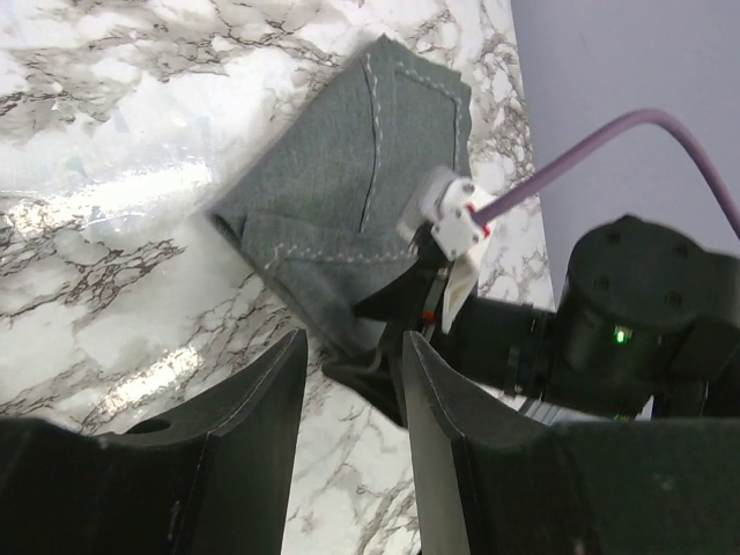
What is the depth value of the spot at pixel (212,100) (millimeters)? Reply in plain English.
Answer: Measured from the camera, the spot at pixel (212,100) is 291 millimetres away.
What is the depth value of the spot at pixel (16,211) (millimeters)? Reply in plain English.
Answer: Measured from the camera, the spot at pixel (16,211) is 217 millimetres away.
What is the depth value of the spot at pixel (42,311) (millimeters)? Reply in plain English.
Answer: Measured from the camera, the spot at pixel (42,311) is 225 millimetres away.
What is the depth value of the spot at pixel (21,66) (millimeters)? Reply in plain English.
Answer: Measured from the camera, the spot at pixel (21,66) is 218 millimetres away.
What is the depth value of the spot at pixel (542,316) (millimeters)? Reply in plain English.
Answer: Measured from the camera, the spot at pixel (542,316) is 269 millimetres away.
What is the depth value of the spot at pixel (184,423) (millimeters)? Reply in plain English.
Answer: Measured from the camera, the spot at pixel (184,423) is 74 millimetres away.
